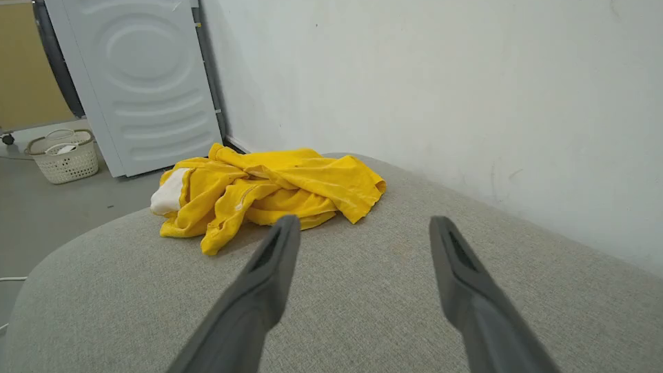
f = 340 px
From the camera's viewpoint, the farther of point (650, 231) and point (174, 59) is point (174, 59).
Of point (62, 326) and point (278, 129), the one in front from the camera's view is point (62, 326).
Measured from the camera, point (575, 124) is 40.9 centimetres away.
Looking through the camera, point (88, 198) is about 147.4 centimetres away.
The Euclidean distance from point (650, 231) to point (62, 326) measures 63.1 centimetres.
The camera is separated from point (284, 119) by 117.4 centimetres.
